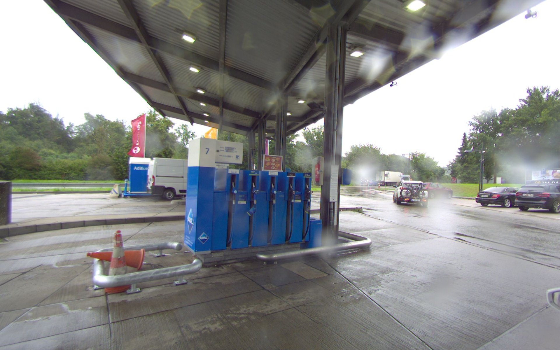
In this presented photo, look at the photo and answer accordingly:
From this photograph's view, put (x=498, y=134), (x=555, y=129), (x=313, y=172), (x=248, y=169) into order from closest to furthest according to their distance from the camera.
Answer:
(x=248, y=169), (x=313, y=172), (x=555, y=129), (x=498, y=134)

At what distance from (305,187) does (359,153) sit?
236 feet

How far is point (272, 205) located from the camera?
5.18 metres

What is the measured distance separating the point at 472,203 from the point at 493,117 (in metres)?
37.8

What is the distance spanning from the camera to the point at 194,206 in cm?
455

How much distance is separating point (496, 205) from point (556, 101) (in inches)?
1276

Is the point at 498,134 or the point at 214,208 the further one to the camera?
the point at 498,134

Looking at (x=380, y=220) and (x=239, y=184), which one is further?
(x=380, y=220)

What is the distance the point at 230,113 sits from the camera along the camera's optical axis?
1975 cm

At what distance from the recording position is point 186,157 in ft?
16.2

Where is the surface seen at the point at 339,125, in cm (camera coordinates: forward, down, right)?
(657, -113, 130)

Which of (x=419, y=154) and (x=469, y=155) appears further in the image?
(x=419, y=154)

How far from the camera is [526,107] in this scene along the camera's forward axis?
4433 cm

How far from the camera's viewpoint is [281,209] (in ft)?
17.9

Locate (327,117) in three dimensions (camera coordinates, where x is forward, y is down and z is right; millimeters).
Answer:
(6455, -1277, 1013)

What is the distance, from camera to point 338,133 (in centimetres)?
665

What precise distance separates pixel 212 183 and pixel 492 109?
58.4 meters

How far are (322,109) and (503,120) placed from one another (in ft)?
165

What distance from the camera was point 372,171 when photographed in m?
77.4

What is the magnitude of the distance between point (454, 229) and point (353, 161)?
68412mm

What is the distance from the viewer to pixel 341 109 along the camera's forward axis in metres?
6.55

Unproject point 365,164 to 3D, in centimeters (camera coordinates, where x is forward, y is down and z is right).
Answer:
(7383, -320, 2131)

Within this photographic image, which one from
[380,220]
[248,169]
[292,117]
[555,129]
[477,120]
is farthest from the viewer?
[477,120]
